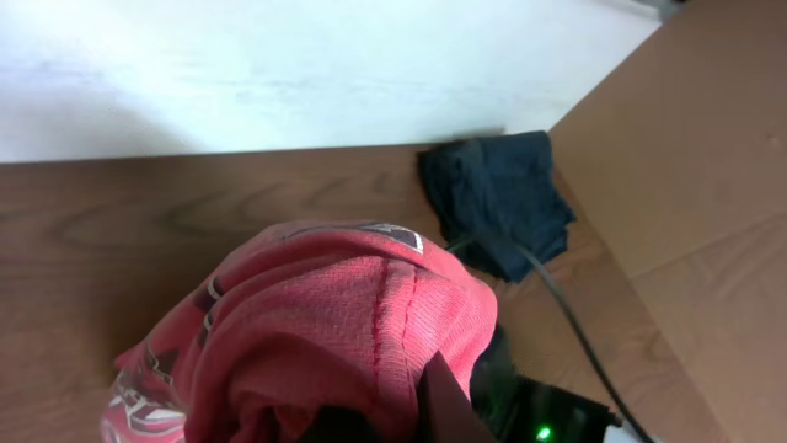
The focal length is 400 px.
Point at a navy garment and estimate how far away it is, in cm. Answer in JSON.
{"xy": [496, 198], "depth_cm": 67.4}
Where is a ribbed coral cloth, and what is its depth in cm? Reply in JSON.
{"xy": [250, 387], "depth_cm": 7.4}
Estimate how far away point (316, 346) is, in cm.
7.1
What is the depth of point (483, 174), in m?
0.683
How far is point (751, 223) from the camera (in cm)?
71.9
